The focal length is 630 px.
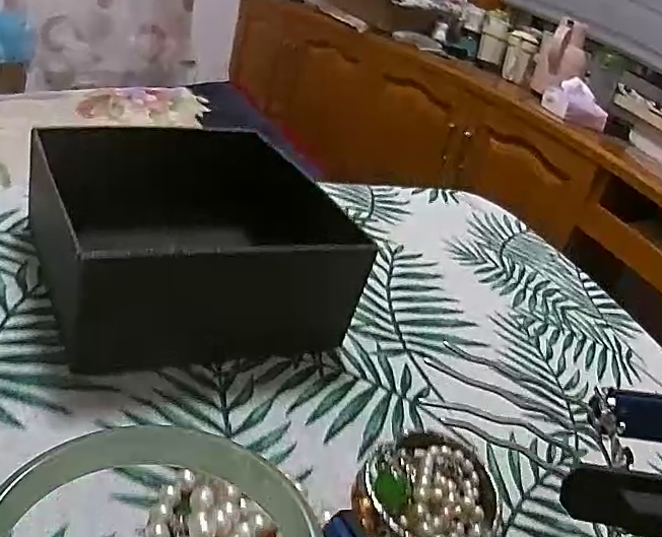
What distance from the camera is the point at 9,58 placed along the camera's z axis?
5.666 ft

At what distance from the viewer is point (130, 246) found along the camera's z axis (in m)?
0.312

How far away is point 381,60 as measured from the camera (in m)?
1.774

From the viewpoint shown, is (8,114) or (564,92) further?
(564,92)

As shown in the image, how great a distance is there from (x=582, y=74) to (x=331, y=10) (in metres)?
0.816

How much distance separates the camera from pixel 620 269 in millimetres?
1336

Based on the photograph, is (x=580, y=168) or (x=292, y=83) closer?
(x=580, y=168)

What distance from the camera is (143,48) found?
208.6cm

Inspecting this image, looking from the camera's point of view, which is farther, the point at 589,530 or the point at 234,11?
the point at 234,11

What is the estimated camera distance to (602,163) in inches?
51.03

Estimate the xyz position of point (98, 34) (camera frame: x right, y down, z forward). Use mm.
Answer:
(-747, -842, 1968)

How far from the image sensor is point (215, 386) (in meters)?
0.248

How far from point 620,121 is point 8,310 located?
1726 millimetres

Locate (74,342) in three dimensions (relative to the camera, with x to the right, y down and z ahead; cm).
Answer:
(-9.5, 2.7, 21.7)

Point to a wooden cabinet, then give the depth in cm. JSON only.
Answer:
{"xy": [503, 130], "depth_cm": 148.8}

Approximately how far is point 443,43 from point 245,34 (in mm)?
824

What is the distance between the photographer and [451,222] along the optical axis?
47.9 centimetres

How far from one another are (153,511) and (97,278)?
0.267 feet
